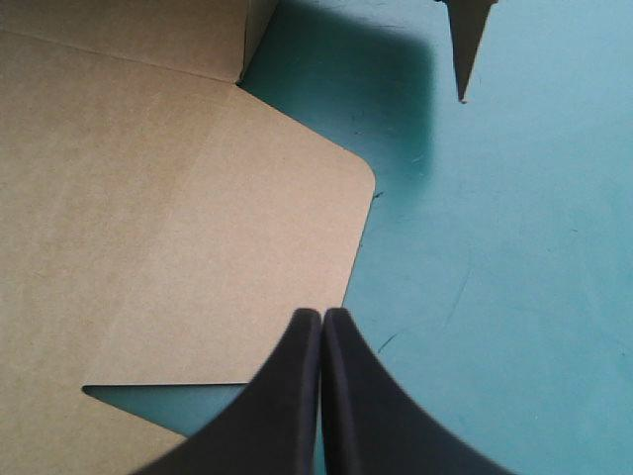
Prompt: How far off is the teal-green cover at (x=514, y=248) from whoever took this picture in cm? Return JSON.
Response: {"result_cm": 24.7}

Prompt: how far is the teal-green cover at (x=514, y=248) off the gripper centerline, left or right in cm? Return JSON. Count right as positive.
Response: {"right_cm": 9.8}

